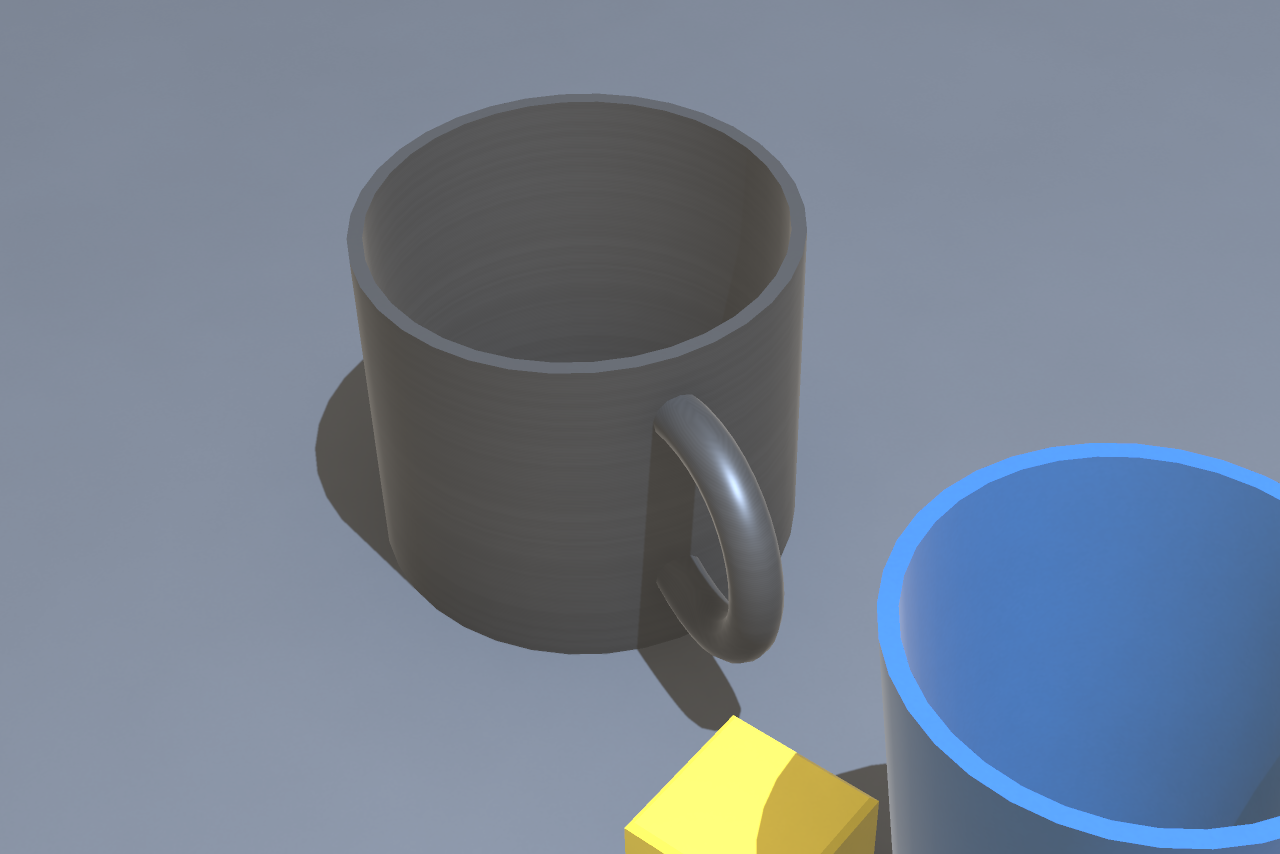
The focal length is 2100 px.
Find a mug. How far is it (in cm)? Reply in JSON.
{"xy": [597, 449], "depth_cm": 38.7}
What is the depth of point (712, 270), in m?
0.454
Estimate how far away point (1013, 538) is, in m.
0.315
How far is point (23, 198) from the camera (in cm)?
54.4
